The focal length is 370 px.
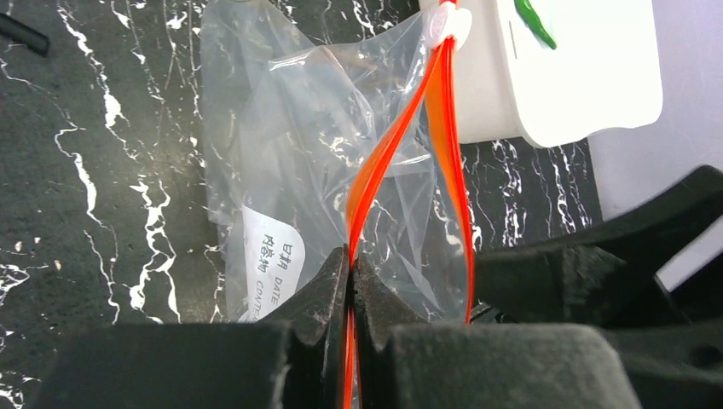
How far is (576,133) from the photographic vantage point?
400mm

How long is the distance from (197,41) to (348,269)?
1.056ft

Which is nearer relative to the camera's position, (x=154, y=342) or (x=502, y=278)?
(x=154, y=342)

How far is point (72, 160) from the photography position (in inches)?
11.60

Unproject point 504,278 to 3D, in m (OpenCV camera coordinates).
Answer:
(0.072, 0.034, 0.176)

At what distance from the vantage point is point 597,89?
1.817 feet

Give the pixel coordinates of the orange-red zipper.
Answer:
(388, 153)

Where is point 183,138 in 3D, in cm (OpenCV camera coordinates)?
(-15.7, -6.4, 33.6)

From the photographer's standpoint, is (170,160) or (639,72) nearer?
(170,160)

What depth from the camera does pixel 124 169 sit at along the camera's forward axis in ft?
1.02

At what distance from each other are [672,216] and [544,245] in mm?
48

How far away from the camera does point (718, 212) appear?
0.466 ft

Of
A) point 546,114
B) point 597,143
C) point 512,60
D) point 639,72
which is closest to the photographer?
point 512,60

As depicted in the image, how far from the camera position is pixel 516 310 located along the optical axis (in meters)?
0.18

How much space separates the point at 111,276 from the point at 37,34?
19.7 centimetres

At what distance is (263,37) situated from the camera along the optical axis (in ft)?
1.23

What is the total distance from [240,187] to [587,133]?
38.3 cm

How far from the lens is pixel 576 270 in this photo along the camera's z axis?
0.17 metres

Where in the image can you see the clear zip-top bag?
(298, 145)
